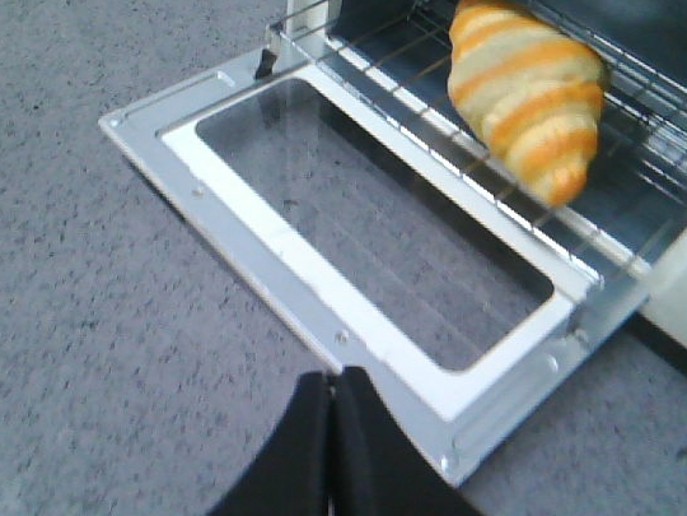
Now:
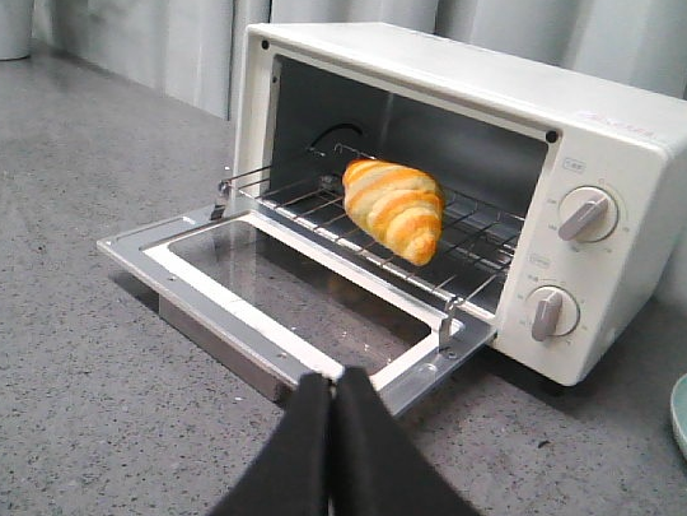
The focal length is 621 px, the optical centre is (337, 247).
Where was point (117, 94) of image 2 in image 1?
out of view
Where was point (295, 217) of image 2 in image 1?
[369, 66]
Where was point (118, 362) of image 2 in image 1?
[133, 307]
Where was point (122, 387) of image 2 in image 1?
[137, 350]
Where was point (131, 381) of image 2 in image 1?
[148, 340]
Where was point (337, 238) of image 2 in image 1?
[426, 108]
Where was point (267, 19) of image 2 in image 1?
out of view
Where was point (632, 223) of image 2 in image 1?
out of view
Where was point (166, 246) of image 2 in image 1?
[192, 127]
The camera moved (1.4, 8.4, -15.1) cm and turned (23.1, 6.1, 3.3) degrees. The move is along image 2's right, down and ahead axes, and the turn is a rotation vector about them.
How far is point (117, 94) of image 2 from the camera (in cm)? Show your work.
In image 1: out of view, so can't triangulate
Estimated depth ≈ 99.3 cm
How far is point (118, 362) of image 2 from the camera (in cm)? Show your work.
In image 1: (133, 307)
Lens distortion: small
With the camera's turn undone = (133, 307) rotated by (-23.1, -6.1, -3.3) degrees = (33, 613)
Parallax in y = 613 - 362 = 251 px
Pixels from centre = 613 - 247 = 366 px
Depth = (focal length × move down - pixels from centre × move ahead) / parallax = (621 × 8.4 - 366 × (-15.1)) / 251 = (5216.4 - (-5526.6)) / 251 = 10743 / 251 = 42.8 cm
